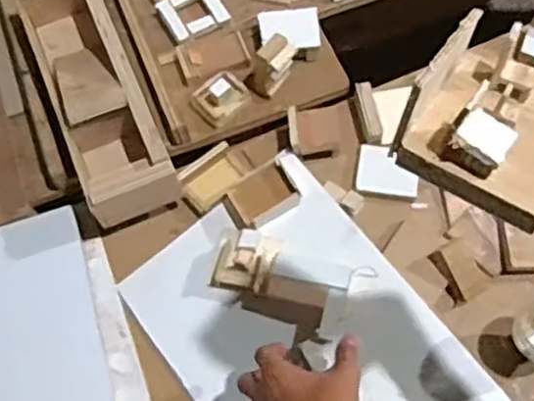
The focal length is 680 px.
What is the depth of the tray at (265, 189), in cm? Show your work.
Opposite edges: (230, 215), (288, 179)
Actual size ≈ 8.1 cm
Size in pixels = √((288 − 230)² + (215 − 179)²) = 68 px
Distance from the camera = focal length × actual size ÷ size in pixels = 680 × 8.1 ÷ 68 = 81.0 cm
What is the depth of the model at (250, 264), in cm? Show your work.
Opposite edges: (253, 229), (237, 291)
Actual size ≈ 7.4 cm
Size in pixels = √((253 − 237)² + (291 − 229)²) = 64 px
Distance from the camera = focal length × actual size ÷ size in pixels = 680 × 7.4 ÷ 64 = 78.6 cm
